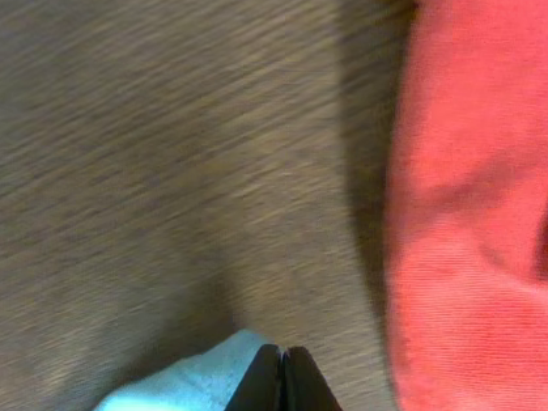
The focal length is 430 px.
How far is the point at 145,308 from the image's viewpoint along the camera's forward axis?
0.142 meters

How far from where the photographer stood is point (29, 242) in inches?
5.80

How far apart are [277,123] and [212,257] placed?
48 mm

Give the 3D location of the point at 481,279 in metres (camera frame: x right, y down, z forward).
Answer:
(0.051, 0.018, 0.103)

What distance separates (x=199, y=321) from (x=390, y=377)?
0.064 meters

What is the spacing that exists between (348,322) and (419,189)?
5.1cm

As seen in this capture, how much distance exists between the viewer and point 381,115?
0.129 metres

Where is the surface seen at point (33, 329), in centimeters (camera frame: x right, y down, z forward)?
(-8.4, 4.3, 14.9)

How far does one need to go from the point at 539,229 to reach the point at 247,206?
80mm

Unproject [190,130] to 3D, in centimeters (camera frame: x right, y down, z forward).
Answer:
(-2.7, -2.4, 13.7)

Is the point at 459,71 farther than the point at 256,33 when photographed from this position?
No

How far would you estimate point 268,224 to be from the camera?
0.135m

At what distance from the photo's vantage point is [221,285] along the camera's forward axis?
0.453ft

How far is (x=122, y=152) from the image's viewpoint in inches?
5.56

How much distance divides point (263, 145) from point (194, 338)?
0.067m

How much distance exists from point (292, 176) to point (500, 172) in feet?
0.194

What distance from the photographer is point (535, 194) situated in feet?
0.312

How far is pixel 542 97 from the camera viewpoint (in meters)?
0.093

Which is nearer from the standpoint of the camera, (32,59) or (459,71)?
(459,71)

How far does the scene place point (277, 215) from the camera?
13.5 centimetres

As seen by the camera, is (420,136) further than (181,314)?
No
